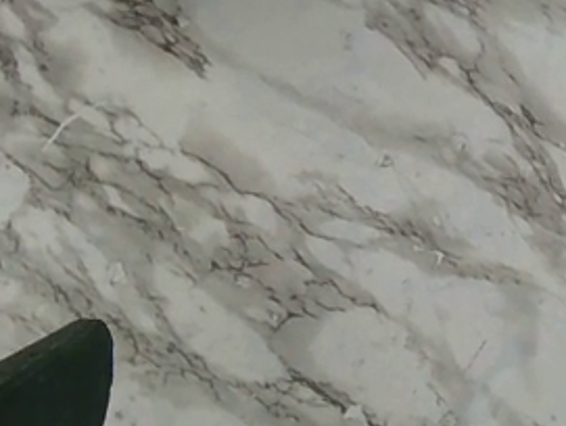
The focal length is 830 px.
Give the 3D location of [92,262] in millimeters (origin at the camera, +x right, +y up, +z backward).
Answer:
(-83, -22, -380)

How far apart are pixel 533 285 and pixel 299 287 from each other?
0.389 ft

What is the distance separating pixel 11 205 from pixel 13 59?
8.2 centimetres

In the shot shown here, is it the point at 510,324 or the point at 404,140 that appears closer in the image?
the point at 510,324

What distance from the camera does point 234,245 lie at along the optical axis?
1.288 feet

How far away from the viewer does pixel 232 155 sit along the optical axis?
0.416 meters

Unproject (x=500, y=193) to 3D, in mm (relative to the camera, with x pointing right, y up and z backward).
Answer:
(115, 11, -426)

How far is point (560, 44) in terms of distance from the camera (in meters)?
0.482

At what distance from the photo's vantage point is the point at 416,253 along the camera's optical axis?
0.402 m

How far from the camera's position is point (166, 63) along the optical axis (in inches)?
17.17

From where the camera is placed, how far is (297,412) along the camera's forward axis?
0.358 m

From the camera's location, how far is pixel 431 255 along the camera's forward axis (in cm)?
40.2

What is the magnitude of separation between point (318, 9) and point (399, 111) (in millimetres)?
78

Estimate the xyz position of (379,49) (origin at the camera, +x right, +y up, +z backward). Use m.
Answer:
(0.054, 0.092, -0.460)

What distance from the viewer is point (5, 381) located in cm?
11.3

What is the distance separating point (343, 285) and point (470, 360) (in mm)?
70

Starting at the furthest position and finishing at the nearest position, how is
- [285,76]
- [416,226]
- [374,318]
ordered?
1. [285,76]
2. [416,226]
3. [374,318]

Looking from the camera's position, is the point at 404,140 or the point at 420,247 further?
the point at 404,140

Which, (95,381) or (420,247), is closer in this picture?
(95,381)

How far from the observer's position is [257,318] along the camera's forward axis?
0.377 metres

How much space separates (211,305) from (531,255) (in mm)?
163

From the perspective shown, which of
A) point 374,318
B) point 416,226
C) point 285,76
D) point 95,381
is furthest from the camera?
point 285,76

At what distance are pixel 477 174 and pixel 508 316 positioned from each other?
80mm
